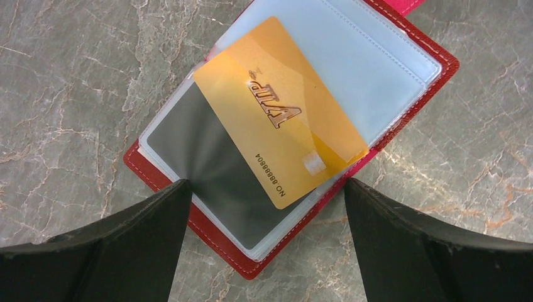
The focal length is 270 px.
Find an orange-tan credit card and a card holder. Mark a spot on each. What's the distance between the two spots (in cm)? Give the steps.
Orange-tan credit card: at (289, 127), depth ~ 13.5 cm
Card holder: at (382, 67), depth ~ 13.1 cm
Offset in the image plane ~ 5.3 cm
Depth offset = 13.5 - 13.1 = 0.4 cm
Distance = sqrt(offset in the image plane**2 + depth offset**2) = sqrt(5.3**2 + 0.4**2) = 5.3 cm
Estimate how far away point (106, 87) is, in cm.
16.0
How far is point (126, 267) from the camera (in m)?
0.08
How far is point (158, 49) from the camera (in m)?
0.16
